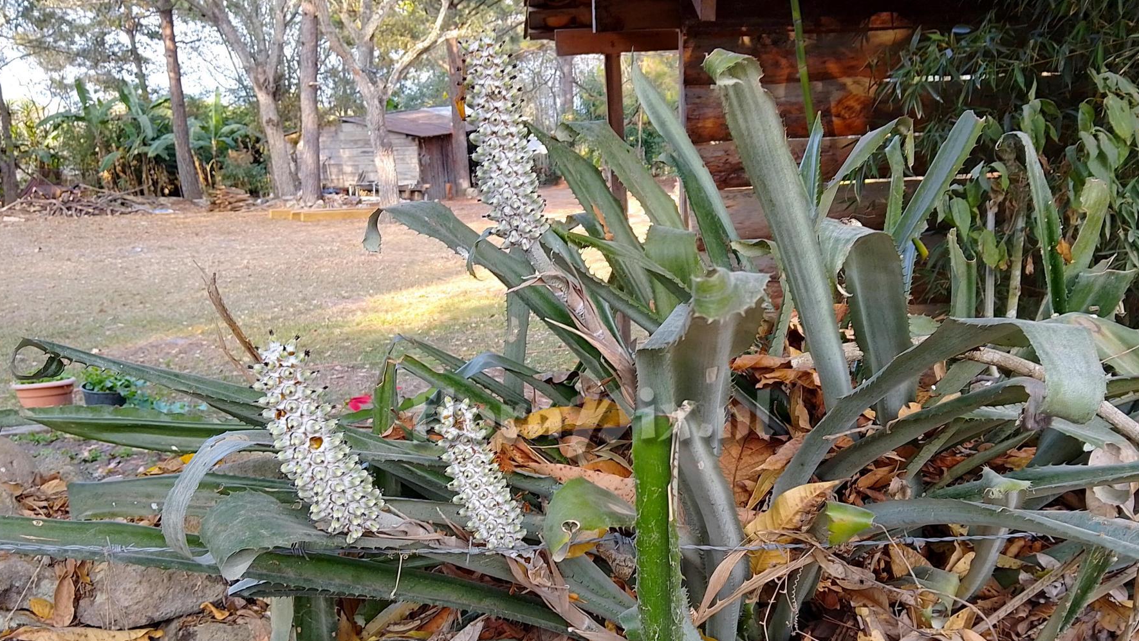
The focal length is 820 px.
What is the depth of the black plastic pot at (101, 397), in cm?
288.7
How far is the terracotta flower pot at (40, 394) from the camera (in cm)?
271.1
